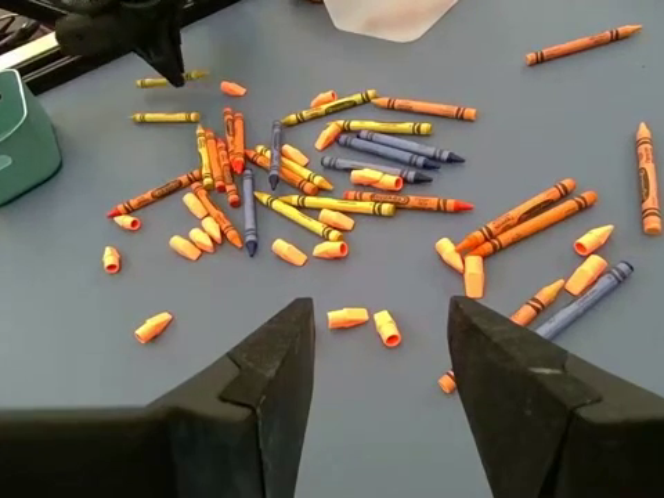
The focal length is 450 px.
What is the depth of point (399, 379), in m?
0.250
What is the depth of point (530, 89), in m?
0.359
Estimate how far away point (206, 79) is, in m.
0.495
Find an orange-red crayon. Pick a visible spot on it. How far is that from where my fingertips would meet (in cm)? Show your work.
Where the fingertips would meet: pixel (384, 324), depth ≈ 10.9 cm
Orange-red crayon: pixel (574, 205), depth ≈ 27.9 cm
Forward = object depth − fingertip depth = 27.9 − 10.9 = 17.0 cm
Right of the fingertips ≈ 13.5 cm
Down from the fingertips ≈ -4.5 cm
Distance = √(forward² + right² + down²) = √(17.0² + 13.5² + (-4.5)²) = 22.2 cm
